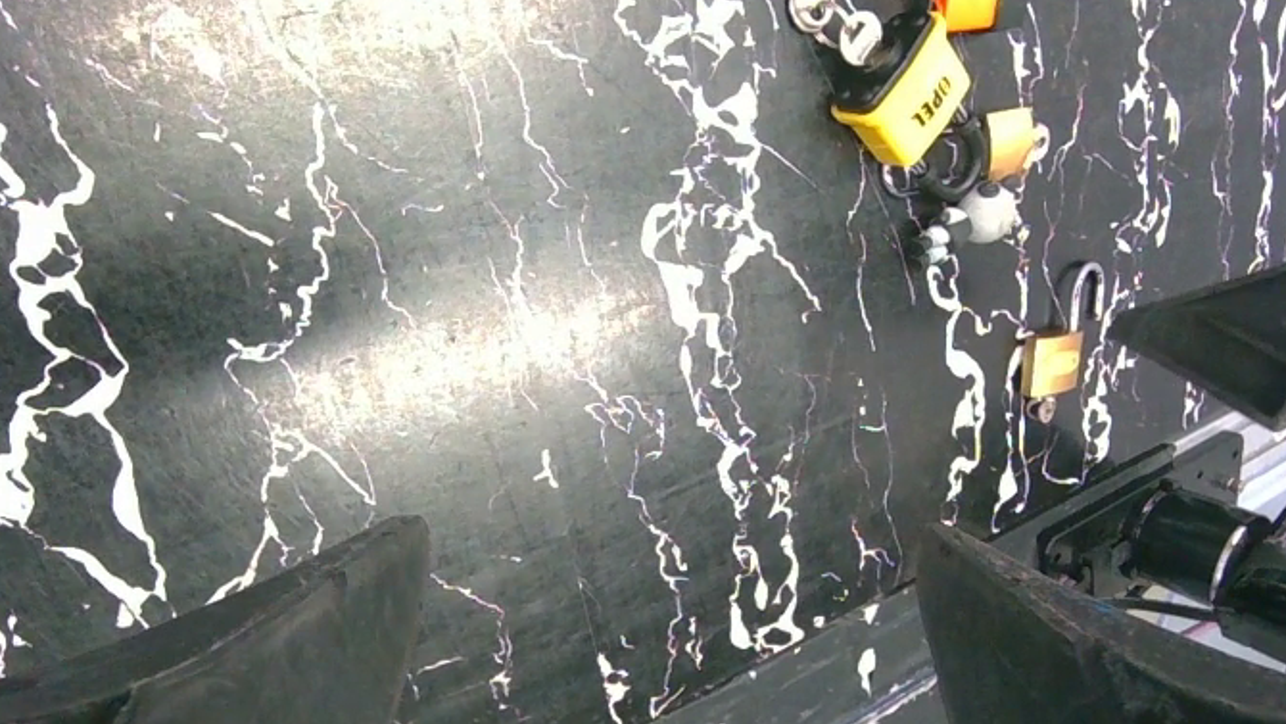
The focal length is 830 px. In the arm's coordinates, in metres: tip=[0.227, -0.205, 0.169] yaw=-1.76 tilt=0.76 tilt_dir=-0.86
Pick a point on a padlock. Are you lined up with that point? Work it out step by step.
Padlock: at (897, 96)
Going straight down, the gripper lands at: (434, 367)
Offset right in the image ≈ 0.171 m
Offset up in the image ≈ 0.091 m
Image right, in the arm's axes = (cos(yaw), sin(yaw)) = (cos(-1.76), sin(-1.76)) = (-0.188, -0.982)
Image up, in the arm's axes = (-sin(yaw), cos(yaw)) = (0.982, -0.188)
Move = offset right × image right + offset up × image up = 0.171 × (-0.188, -0.982) + 0.091 × (0.982, -0.188) = (0.057, -0.185) m
Goal = tip + move = (0.227, -0.205) + (0.057, -0.185) = (0.284, -0.390) m
Distance to move = √(0.057² + (-0.185)²) = 0.194 m
Lined up (within 0.02 m)? 0.194 ≥ 0.02, so no
